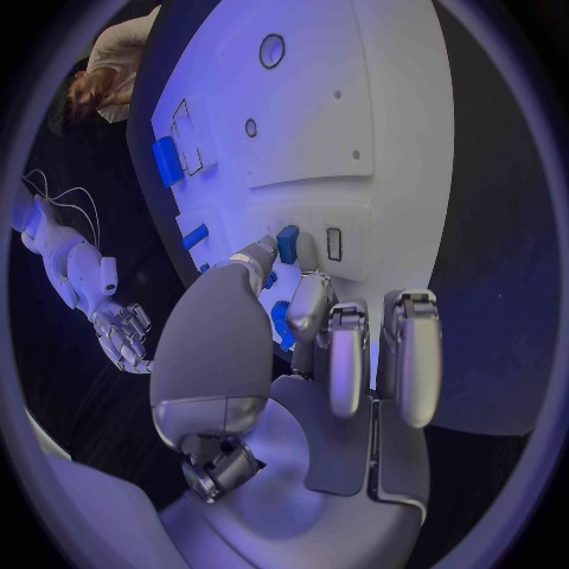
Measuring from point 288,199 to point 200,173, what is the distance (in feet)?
0.421

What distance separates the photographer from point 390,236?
104mm

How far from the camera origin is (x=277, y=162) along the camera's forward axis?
11.2cm

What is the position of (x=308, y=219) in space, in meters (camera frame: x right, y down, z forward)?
(0.017, -0.043, 0.128)

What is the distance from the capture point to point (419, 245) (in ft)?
0.313

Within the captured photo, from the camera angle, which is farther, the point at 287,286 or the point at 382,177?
the point at 287,286

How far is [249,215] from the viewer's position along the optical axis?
0.159 metres

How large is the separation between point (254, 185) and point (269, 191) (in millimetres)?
15

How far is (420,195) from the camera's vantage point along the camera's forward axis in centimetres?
7.9

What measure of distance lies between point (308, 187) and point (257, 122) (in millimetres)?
60

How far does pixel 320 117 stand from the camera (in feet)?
0.270

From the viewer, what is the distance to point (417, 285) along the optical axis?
0.110m

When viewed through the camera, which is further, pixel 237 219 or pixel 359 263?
pixel 237 219

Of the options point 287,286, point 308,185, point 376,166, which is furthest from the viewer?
point 287,286

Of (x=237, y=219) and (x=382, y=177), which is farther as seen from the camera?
(x=237, y=219)

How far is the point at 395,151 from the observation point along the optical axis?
0.074 meters

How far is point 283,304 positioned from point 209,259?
5.53 inches

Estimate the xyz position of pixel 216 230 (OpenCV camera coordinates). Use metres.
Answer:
(-0.094, -0.057, 0.197)

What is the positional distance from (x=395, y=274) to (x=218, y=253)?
0.721ft

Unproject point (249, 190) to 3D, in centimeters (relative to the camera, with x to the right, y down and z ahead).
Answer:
(-3.8, -7.4, 14.6)

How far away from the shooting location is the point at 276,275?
7.98 inches

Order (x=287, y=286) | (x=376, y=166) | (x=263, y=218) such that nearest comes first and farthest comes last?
(x=376, y=166) < (x=263, y=218) < (x=287, y=286)
